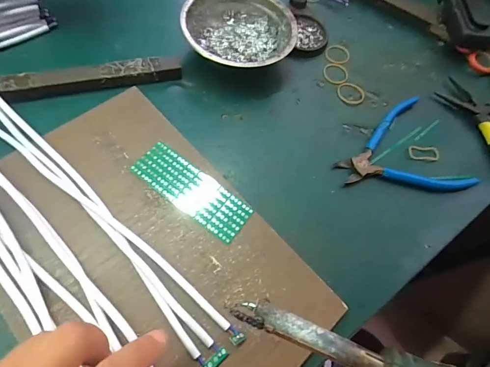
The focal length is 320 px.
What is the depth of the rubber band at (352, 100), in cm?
38.0
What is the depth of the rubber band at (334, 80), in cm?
39.1
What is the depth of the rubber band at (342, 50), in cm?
40.6
